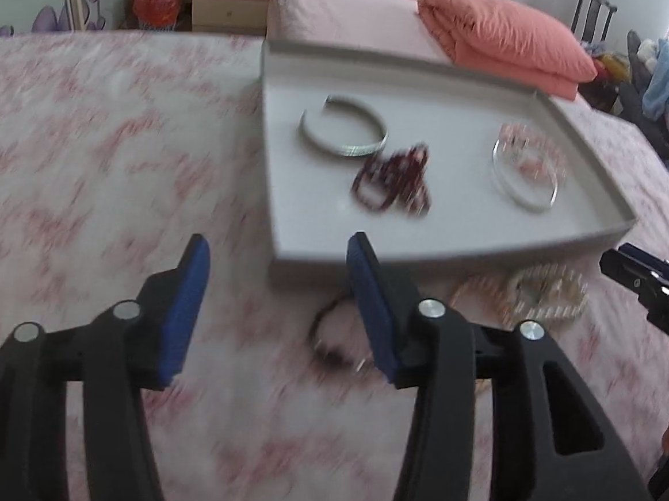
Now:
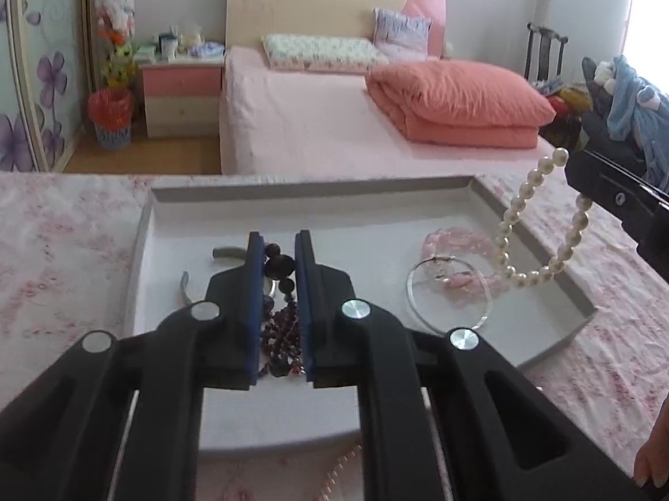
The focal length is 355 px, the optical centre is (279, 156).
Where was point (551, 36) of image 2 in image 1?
[601, 2]
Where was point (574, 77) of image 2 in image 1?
[618, 47]
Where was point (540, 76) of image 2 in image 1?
[585, 37]
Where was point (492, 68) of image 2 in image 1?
[543, 15]
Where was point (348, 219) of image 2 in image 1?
[437, 97]
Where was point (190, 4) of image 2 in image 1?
out of view
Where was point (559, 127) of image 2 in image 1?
[596, 91]
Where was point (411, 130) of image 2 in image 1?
[459, 56]
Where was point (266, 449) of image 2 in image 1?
[415, 261]
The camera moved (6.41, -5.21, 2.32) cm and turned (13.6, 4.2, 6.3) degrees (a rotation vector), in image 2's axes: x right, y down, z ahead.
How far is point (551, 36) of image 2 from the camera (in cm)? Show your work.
Match in image 1: (601, 2)
Lens distortion: too large to triangulate
Depth ≈ 189.1 cm
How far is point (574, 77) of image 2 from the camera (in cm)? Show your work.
Match in image 1: (618, 47)
Lens distortion: too large to triangulate
Depth ≈ 196.3 cm
